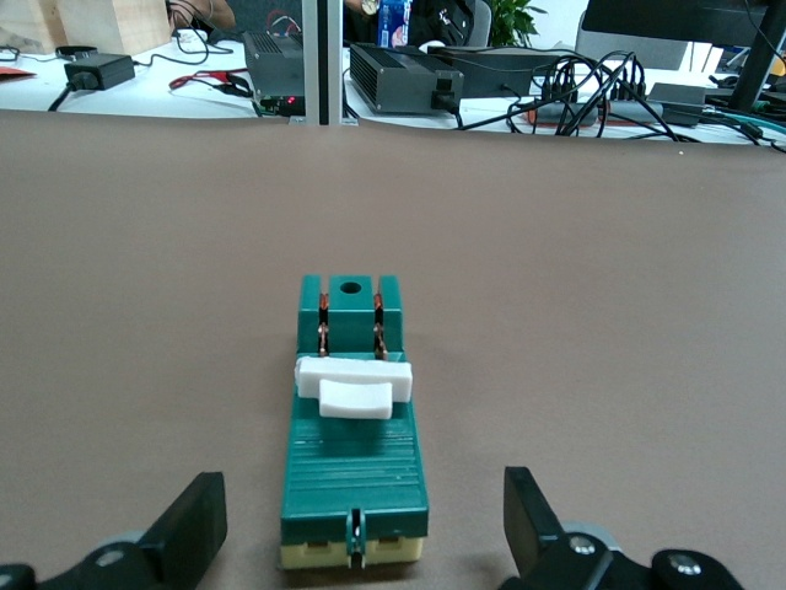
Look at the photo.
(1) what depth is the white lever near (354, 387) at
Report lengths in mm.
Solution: Somewhere near 149 mm.
